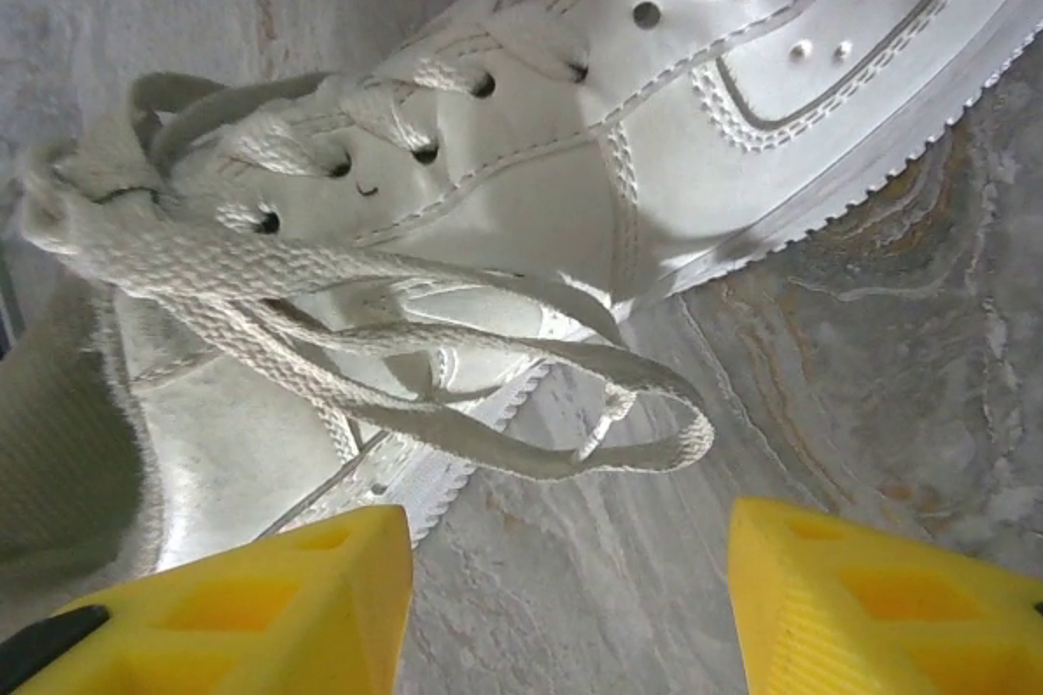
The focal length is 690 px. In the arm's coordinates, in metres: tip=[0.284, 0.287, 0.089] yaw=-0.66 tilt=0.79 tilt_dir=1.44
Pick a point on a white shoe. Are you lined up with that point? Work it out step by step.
White shoe: pixel (728, 39)
Going straight down, the gripper lands at: (713, 489)
Error right in the image ≈ 0.026 m
Error up in the image ≈ 0.069 m
Image right, in the arm's axes = (cos(yaw), sin(yaw)) = (cos(-0.66), sin(-0.66)) = (0.790, -0.613)
Image up, in the arm's axes = (-sin(yaw), cos(yaw)) = (0.613, 0.790)
Move = error right * image right + error up * image up = 0.026 * (0.790, -0.613) + 0.069 * (0.613, 0.790) = (0.063, 0.039) m
New position = tip + move = (0.284, 0.287) + (0.063, 0.039) = (0.347, 0.326) m
Length of the move = sqrt(0.063^2 + 0.039^2) = 0.074 m
Lined up (within 0.02 m)? 0.074 >= 0.02, so no
